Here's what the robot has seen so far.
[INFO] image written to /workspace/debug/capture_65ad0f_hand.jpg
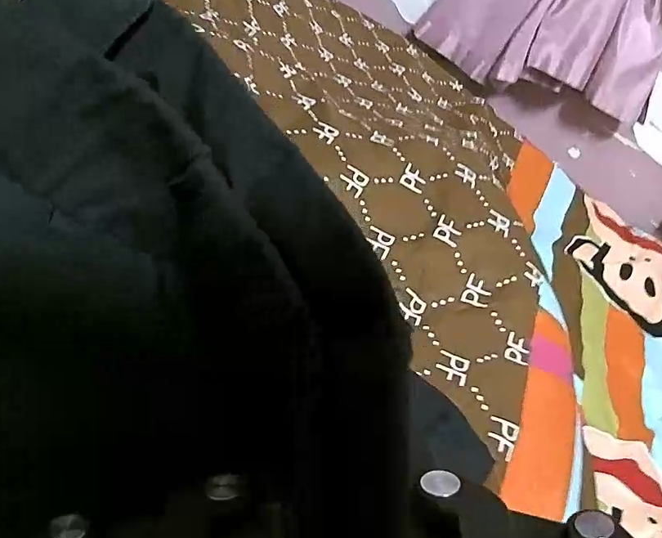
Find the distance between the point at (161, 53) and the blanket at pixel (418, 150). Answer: Around 18.6 inches.
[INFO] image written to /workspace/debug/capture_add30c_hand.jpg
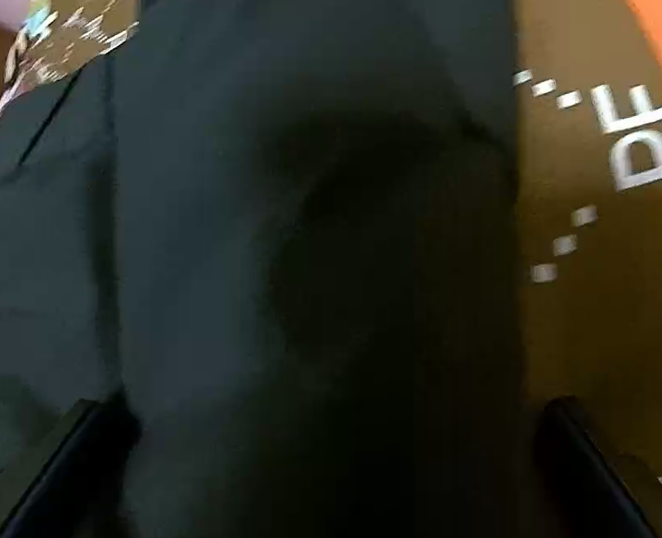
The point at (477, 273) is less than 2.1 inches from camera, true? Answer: No.
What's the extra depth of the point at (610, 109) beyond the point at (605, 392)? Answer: Something like 0.8 inches.
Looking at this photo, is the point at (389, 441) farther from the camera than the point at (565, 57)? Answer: No.
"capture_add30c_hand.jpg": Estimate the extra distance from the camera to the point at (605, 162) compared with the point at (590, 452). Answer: The gap is 1.2 inches.
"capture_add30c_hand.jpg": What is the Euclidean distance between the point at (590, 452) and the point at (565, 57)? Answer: About 4.2 inches apart.
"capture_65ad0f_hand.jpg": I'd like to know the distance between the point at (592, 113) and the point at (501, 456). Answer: That's roughly 35.9 inches.
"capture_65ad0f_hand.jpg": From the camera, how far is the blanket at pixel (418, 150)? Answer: That's 21.9 inches.
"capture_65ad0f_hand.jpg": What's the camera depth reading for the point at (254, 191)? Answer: That's 4.3 inches.
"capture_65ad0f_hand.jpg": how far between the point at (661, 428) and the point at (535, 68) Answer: Looks like 27.2 inches.
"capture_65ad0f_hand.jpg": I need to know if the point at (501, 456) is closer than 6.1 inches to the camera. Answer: No.
